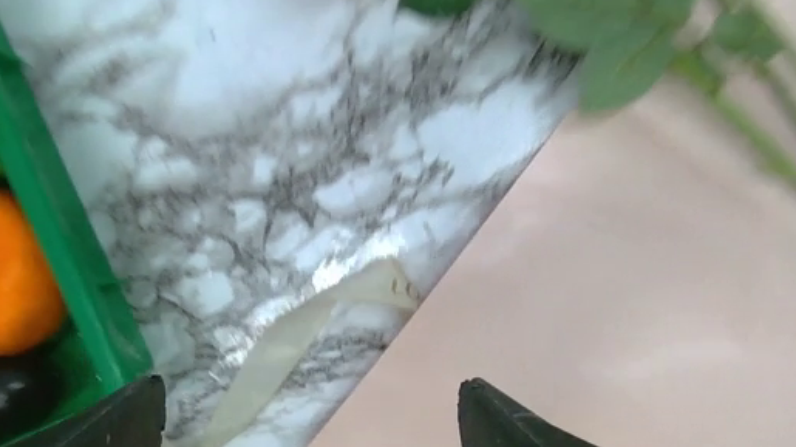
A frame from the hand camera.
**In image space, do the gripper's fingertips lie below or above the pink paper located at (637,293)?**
below

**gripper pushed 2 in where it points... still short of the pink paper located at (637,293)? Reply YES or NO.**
YES

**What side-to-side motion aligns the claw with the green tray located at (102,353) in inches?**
left 3.7 in

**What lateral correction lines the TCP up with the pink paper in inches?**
right 5.9 in

